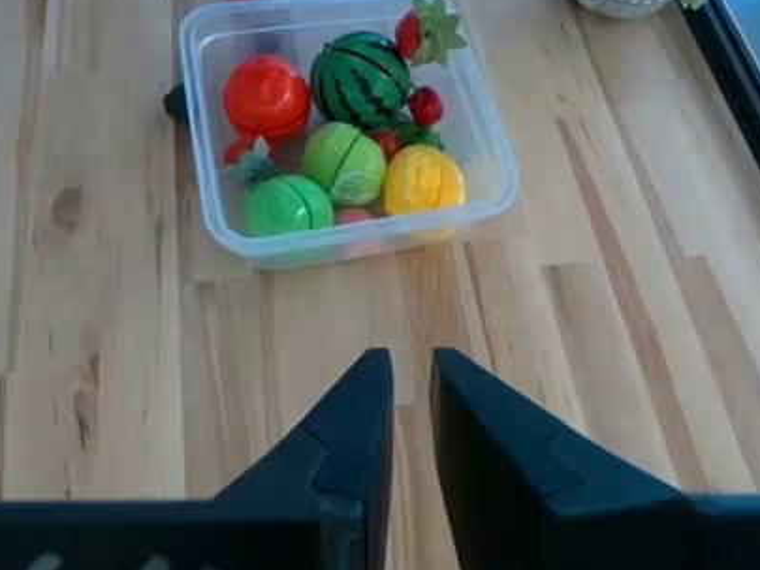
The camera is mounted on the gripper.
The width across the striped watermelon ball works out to 2.5 inches.
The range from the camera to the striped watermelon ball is 15.0 inches.
